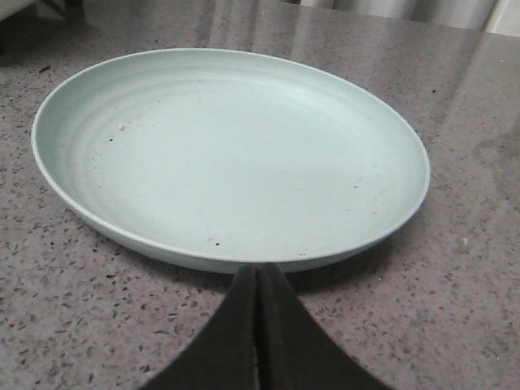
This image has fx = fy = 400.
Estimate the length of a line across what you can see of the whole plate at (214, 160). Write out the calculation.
True size ≈ 18.3 cm
Edge pixels: (32, 142), (428, 181)
Apparent size = √((428 - 32)² + (181 - 142)²) = 398 px
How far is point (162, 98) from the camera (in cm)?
26.9
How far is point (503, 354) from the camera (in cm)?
15.4
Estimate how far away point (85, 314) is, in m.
0.145
